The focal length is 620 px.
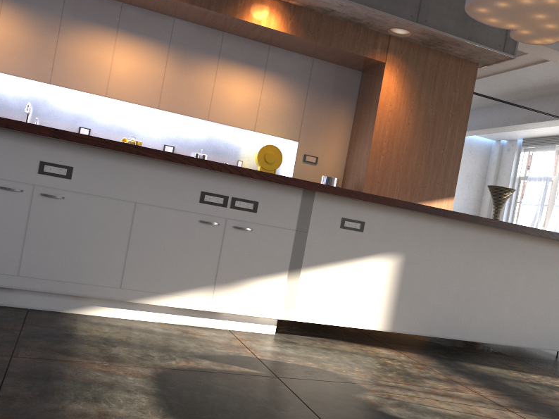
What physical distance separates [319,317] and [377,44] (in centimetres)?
338

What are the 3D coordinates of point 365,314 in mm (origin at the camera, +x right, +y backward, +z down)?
(551, -3964, 675)

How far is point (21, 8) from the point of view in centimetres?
575

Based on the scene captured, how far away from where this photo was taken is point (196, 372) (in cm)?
268

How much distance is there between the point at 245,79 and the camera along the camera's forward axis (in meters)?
6.38

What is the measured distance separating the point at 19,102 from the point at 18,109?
0.07 metres

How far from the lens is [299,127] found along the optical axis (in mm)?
6582

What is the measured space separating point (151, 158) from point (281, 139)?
10.6ft

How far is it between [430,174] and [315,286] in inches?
120

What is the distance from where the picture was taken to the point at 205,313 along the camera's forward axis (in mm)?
3709

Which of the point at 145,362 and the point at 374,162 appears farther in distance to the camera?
the point at 374,162

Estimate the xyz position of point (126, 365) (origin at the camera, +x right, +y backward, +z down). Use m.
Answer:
(-0.63, -2.62, 0.65)

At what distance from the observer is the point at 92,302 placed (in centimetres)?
351

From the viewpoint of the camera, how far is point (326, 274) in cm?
387

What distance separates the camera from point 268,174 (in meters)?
3.60

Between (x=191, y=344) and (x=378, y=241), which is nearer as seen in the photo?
(x=191, y=344)

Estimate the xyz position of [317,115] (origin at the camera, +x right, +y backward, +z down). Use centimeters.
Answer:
(41, -664, -100)

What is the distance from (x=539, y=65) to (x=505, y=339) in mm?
7225

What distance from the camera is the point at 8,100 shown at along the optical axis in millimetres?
5965

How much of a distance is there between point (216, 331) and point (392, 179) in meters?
3.24

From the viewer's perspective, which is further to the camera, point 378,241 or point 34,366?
point 378,241

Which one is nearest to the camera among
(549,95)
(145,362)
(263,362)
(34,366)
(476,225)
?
(34,366)

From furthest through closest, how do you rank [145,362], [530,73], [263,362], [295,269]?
[530,73] → [295,269] → [263,362] → [145,362]
